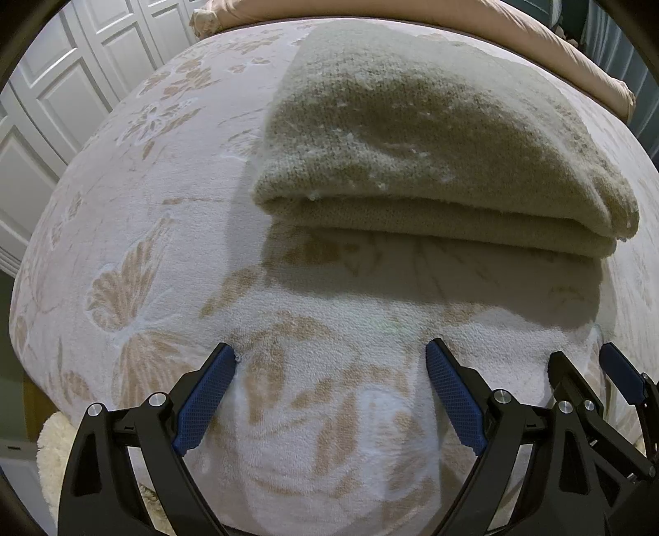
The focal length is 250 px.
<question>Is the spot at pixel (313, 112) further back in the scene than the spot at pixel (394, 248)? (yes/no)</question>
<answer>no</answer>
<question>Please report the distance between the lens and the folded sweater near (433, 136). Give it in cm. Don't guess: give null if it isn't shown.</question>
<answer>The depth is 8.3 centimeters.</answer>
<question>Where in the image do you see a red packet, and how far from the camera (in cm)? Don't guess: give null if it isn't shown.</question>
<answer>null</answer>
<question>What's the z-distance of the spot at pixel (471, 429) from the camera in cm?</question>
<answer>The camera is 6.3 centimeters from the spot at pixel (471, 429).</answer>
